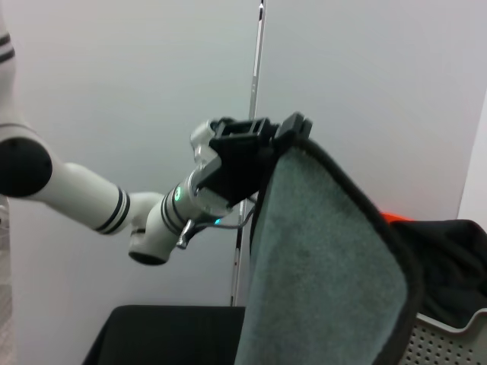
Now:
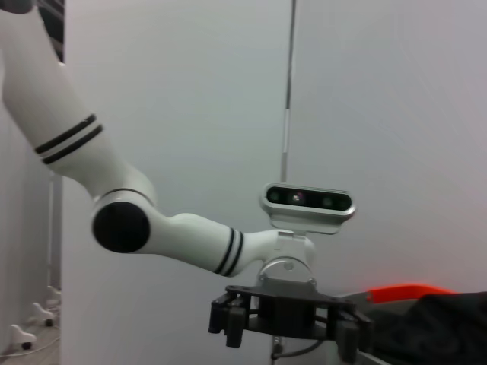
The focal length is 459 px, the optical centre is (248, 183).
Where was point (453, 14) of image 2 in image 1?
out of view
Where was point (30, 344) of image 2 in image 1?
out of view
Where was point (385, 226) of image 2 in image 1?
[348, 153]
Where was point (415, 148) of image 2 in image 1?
[385, 74]
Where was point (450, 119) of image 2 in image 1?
[423, 45]
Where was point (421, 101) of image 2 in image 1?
[396, 24]
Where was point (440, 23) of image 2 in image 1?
out of view
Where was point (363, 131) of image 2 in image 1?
[336, 53]
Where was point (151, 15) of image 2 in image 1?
out of view
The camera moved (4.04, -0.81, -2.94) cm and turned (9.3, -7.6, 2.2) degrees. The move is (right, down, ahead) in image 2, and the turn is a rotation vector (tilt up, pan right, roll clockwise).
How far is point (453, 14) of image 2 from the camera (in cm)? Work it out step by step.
Same point in image 1: out of view, so can't triangulate
Depth by eye ≈ 73.8 cm
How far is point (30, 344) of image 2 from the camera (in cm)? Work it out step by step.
Same point in image 1: out of view, so can't triangulate
Depth by eye ≈ 249.8 cm
